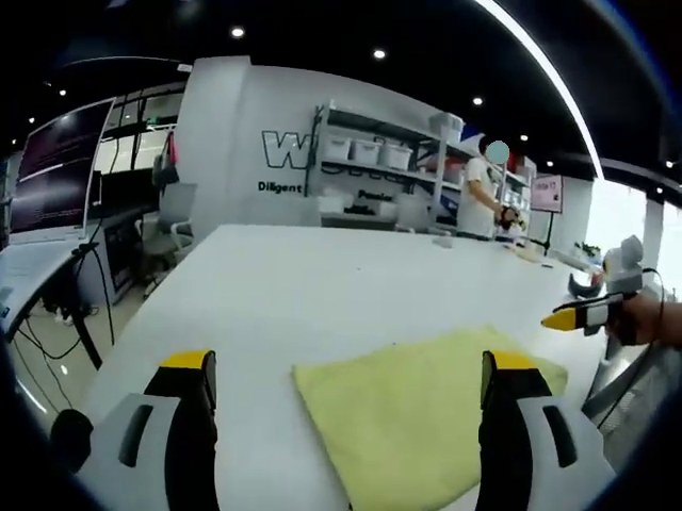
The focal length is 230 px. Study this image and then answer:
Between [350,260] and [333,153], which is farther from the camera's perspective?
[333,153]

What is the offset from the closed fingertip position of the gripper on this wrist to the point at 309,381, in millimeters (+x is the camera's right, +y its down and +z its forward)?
(-37, 87, 93)

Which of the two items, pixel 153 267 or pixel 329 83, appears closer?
pixel 153 267

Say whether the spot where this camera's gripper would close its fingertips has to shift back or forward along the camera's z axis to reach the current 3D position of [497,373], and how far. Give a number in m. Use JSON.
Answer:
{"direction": "back", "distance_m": 0.054}

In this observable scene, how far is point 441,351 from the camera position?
287 millimetres

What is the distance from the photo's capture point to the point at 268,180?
2.448 meters

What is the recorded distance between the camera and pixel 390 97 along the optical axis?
8.583 feet

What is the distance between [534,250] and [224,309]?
2.073 meters

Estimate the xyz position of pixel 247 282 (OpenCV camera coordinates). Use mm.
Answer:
(-203, 56, 435)

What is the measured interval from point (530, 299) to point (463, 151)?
107.07 inches

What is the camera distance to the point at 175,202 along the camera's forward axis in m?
1.593

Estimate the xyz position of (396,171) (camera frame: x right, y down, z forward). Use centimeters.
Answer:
(53.8, -88.2, 223.6)

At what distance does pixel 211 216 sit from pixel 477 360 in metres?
2.535

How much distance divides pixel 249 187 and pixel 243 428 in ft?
8.646

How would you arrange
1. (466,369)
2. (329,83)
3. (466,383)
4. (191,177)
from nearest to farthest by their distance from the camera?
(466,383), (466,369), (191,177), (329,83)

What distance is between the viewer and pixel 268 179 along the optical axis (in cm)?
244.2

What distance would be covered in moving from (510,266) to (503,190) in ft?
9.504

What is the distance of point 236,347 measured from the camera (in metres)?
0.251

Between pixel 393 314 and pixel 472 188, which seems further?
pixel 472 188

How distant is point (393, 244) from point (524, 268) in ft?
2.229

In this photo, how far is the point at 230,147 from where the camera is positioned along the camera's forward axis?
6.591 ft

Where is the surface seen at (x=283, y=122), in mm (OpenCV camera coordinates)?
(-741, -1583, 2299)

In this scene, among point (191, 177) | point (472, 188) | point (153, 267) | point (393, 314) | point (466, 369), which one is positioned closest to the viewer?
point (466, 369)

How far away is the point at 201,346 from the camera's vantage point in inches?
9.18

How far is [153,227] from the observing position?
4.862 ft

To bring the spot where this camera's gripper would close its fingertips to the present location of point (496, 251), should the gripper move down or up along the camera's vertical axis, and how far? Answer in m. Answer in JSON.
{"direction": "up", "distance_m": 0.072}

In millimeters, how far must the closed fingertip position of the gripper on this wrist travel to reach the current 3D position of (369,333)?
214
